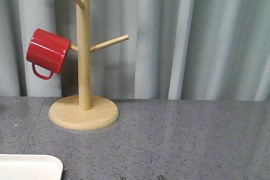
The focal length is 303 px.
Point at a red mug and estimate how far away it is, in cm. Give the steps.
Pixel: (48, 52)
Opposite edges: (27, 48), (63, 62)
Size in pixels = √((63 − 27)² + (62 − 48)²) = 39 px
Actual size ≈ 7.1 cm
Distance = focal length × actual size ÷ size in pixels = 303 × 7.1 ÷ 39 = 55.2 cm
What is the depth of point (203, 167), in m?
0.506
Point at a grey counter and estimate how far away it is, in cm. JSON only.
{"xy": [214, 148], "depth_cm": 55.7}
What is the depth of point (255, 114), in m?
0.684
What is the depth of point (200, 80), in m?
0.736
